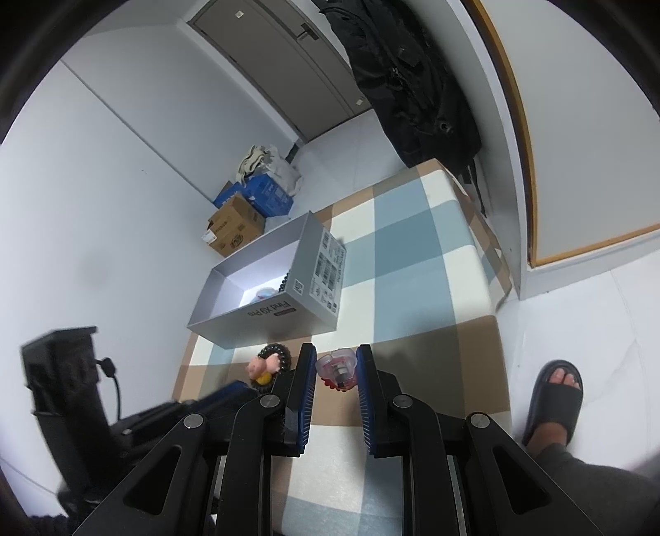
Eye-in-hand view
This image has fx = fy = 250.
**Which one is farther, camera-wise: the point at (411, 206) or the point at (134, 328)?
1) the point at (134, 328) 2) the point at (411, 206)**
1)

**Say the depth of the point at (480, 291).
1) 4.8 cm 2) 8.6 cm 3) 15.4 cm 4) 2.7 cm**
3)

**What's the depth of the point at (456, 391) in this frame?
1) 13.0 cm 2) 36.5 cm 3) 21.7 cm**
1)

